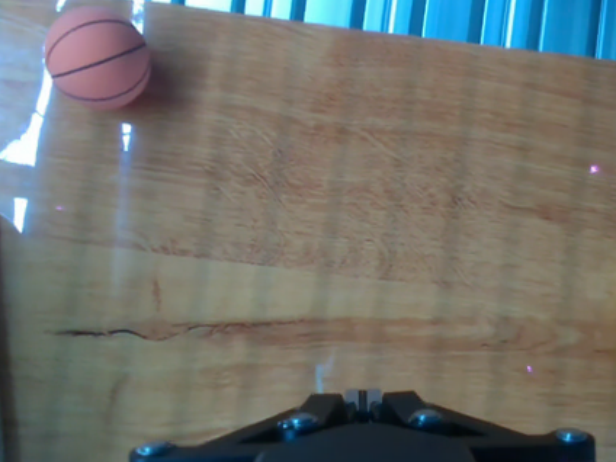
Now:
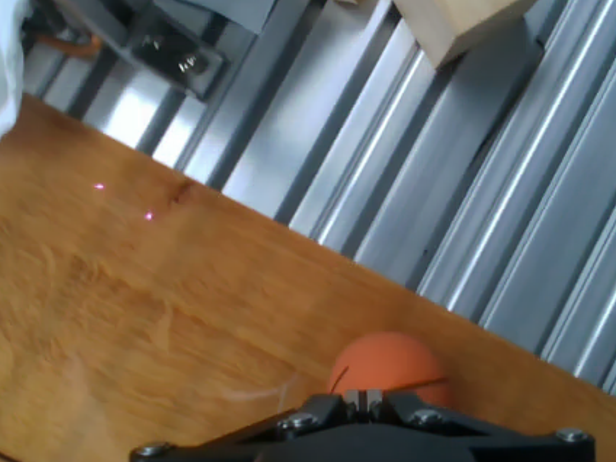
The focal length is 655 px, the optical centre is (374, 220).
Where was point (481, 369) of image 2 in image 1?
[194, 37]
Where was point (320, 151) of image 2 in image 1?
out of view
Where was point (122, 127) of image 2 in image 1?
out of view
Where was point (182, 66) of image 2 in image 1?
out of view
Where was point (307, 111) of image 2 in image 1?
out of view
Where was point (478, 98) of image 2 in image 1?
out of view
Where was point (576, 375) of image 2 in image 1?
[273, 17]
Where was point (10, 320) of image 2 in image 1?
out of view
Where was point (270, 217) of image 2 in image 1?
out of view
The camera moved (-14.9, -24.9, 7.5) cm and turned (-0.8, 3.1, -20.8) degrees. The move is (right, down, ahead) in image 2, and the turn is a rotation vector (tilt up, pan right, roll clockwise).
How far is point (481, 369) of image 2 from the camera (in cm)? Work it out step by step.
Match in image 1: (194, 37)
Lens distortion: small
Corrected for the turn = (194, 37) rotated by (0.8, -3.1, 20.8) degrees = (236, -35)
Disparity in y = -35 - 369 = -404 px
Pixels from centre = -35 - 220 = -255 px
Depth = (focal length · move down - pixels from centre · move ahead) / disparity = (655 · (-24.9) - (-255) · 7.5) / (-404) = (-16309.5 - (-1912.5)) / (-404) = -14397 / (-404) = 35.6 cm
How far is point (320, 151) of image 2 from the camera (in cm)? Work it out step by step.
Match in image 1: out of view, so can't triangulate
Depth ≈ 35.5 cm
